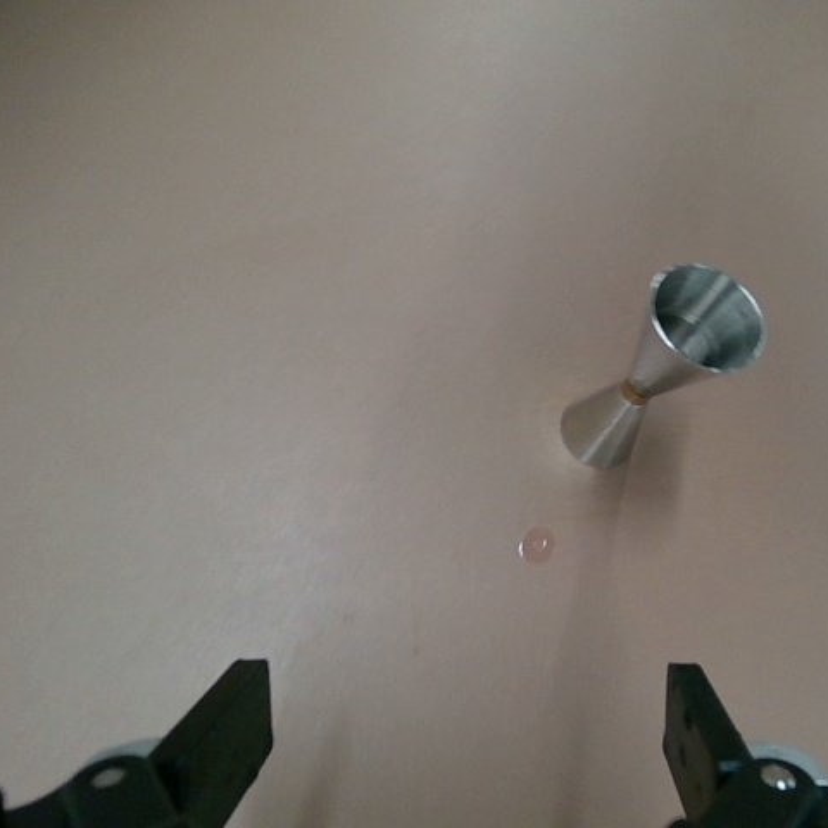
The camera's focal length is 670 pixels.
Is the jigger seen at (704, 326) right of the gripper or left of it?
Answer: right
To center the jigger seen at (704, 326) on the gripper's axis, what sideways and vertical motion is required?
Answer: right by 9.0 cm, up by 9.1 cm
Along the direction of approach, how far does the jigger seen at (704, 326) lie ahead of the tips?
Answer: 12.3 cm
